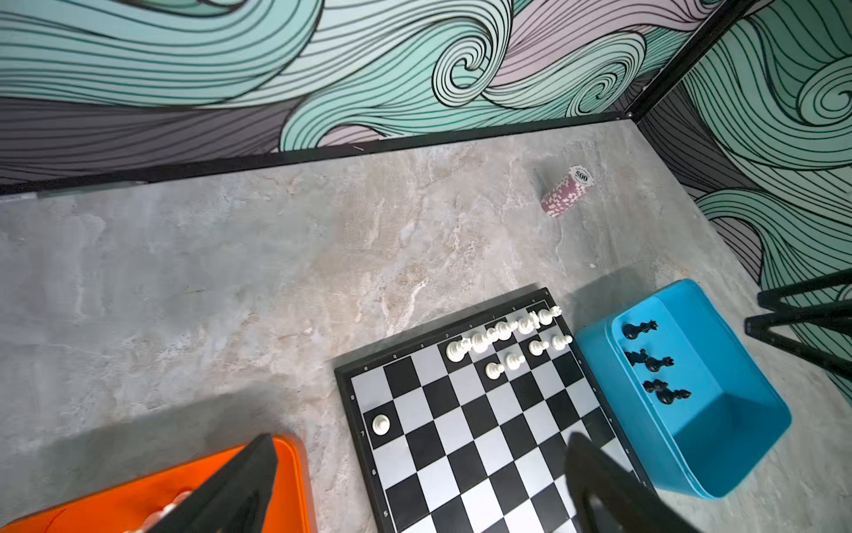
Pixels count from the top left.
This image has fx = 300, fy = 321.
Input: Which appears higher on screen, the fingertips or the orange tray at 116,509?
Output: the fingertips
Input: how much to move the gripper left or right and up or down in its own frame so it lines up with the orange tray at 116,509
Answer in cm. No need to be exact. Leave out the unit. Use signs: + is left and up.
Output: 24, -17
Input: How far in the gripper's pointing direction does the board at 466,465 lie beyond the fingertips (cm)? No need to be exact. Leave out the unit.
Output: 12
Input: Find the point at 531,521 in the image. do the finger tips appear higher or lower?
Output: higher
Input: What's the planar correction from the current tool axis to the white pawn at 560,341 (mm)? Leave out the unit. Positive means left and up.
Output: -171, -140
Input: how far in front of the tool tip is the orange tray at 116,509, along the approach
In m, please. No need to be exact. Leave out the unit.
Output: 0.07
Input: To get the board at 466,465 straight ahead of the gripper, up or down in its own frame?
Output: down
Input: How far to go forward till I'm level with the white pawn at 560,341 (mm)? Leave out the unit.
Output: 222
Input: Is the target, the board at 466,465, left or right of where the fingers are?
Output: right
